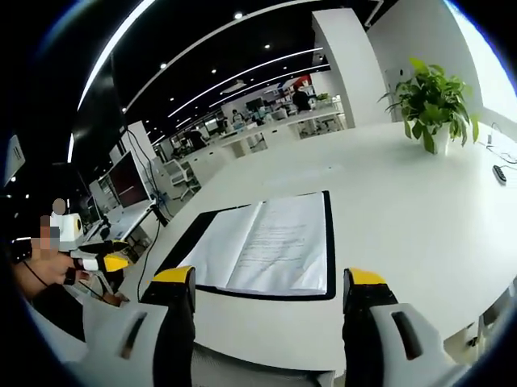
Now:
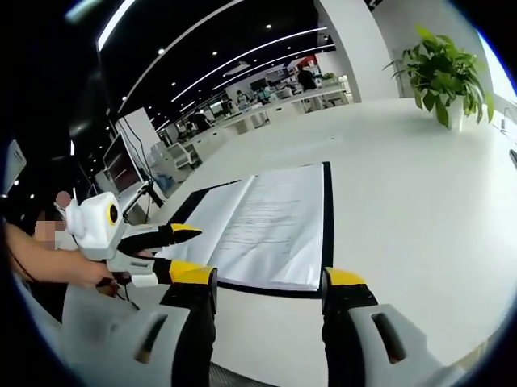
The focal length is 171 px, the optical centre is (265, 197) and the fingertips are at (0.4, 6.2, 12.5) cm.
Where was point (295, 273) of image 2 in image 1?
[308, 282]
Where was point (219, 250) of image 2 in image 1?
[239, 267]
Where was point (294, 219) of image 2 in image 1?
[303, 241]
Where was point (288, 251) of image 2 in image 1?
[301, 266]
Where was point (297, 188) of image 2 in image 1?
[303, 214]
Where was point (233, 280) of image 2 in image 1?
[257, 291]
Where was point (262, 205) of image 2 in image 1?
[273, 229]
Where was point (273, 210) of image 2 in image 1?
[284, 234]
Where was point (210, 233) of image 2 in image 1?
[228, 253]
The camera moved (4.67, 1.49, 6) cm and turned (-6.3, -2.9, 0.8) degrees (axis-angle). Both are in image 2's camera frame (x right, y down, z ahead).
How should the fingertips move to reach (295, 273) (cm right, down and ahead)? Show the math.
Same point in image 1: (308, 282)
Lens distortion: too large to triangulate
Depth by eye: about 18.9 cm
Right of the camera: about 3.6 cm
Down from the camera: about 9.1 cm
From the fingertips = (right, down, depth) - fingertips = (3.6, 9.1, 18.9) - (0.4, 6.2, 12.5) = (3.2, 2.9, 6.4) cm
Between the fingers? no
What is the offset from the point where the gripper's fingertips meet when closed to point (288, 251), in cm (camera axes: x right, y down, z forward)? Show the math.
Same point in image 1: (301, 266)
Lens distortion: too large to triangulate
Depth by eye: about 22.0 cm
Right of the camera: about 3.1 cm
Down from the camera: about 7.4 cm
From the fingertips = (right, down, depth) - fingertips = (3.1, 7.4, 22.0) - (0.4, 6.2, 12.5) = (2.7, 1.2, 9.5) cm
Between the fingers? no
